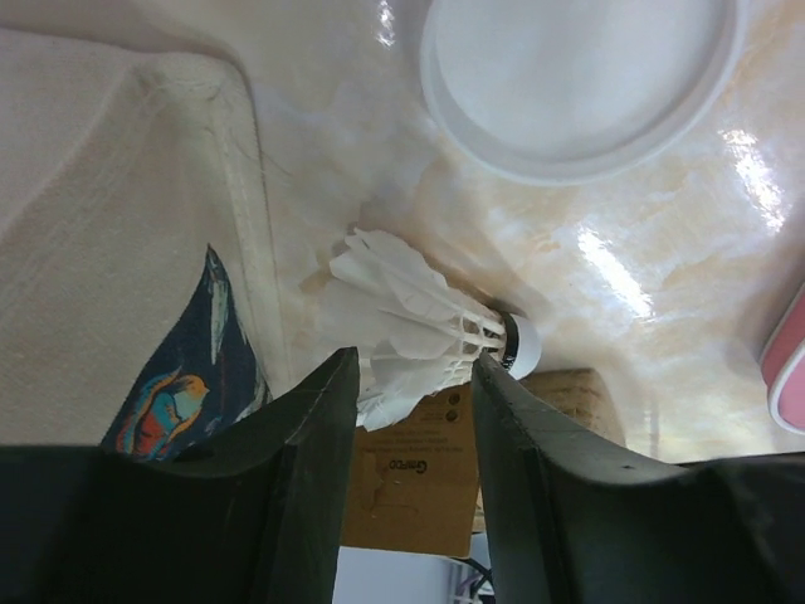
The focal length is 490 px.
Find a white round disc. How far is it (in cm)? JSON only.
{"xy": [579, 76], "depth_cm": 11.4}
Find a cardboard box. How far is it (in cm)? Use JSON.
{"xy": [415, 485], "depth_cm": 22.4}
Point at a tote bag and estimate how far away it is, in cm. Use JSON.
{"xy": [113, 239], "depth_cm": 11.3}
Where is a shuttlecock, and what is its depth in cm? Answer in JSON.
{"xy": [415, 321], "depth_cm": 16.3}
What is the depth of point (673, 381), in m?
0.221
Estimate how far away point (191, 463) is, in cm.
6.6
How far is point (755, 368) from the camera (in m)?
0.202
